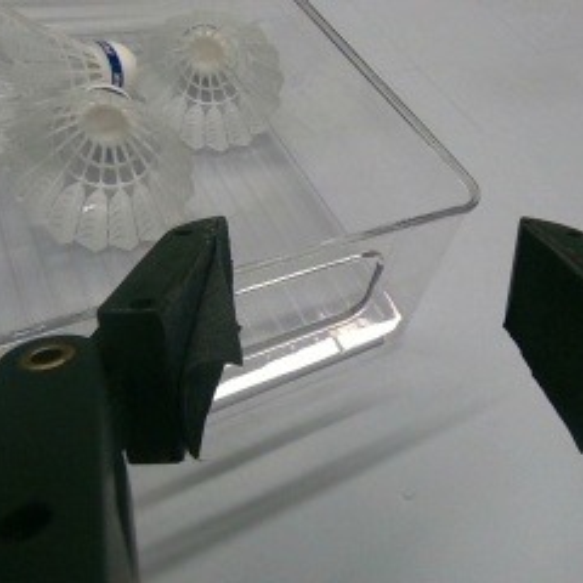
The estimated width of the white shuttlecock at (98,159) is 0.07 m.
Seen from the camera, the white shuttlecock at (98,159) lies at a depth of 0.22 m.
